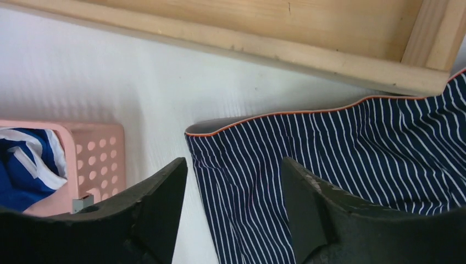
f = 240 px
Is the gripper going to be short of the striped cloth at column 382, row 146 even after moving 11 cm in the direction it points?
no
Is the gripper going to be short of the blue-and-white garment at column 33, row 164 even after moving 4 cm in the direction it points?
yes
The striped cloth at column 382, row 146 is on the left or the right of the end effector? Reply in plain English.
With respect to the fingers, the striped cloth at column 382, row 146 is located on the right.
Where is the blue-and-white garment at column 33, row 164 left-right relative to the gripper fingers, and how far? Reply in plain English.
Lining my fingers up with the blue-and-white garment at column 33, row 164 takes a sideways move of 25.6 cm left.
